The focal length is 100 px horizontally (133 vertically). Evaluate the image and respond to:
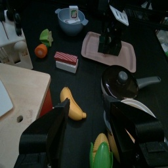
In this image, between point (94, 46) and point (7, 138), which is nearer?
point (7, 138)

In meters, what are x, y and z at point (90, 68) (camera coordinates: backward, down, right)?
(-0.386, -0.046, 0.022)

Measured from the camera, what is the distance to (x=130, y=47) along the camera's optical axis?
1.544 ft

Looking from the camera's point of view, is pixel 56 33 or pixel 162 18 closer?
pixel 56 33

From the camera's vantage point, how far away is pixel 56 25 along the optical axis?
50.4 cm

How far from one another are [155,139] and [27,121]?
0.153 metres

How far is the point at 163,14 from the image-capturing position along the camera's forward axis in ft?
2.567

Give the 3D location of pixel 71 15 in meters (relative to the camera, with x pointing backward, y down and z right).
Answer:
(-0.463, -0.236, -0.059)

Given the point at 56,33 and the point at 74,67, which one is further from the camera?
the point at 56,33

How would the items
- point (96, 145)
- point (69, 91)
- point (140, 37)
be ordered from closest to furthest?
point (96, 145) < point (69, 91) < point (140, 37)

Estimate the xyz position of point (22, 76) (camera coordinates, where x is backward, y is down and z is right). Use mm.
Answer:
(-185, -11, -112)

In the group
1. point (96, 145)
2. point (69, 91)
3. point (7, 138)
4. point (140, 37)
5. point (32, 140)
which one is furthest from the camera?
point (140, 37)

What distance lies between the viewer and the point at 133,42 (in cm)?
51.2

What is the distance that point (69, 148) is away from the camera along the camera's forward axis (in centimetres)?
24.5

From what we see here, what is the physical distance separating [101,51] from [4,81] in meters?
0.344

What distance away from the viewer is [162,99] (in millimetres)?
352

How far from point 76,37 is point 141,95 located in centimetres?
32.8

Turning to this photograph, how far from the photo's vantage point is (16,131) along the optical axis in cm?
13.9

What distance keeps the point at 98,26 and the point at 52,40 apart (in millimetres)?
259

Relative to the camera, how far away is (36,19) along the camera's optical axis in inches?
20.05

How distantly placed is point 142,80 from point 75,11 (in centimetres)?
35.1

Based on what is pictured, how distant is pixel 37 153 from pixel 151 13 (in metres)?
1.007

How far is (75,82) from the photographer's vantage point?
1.131 ft
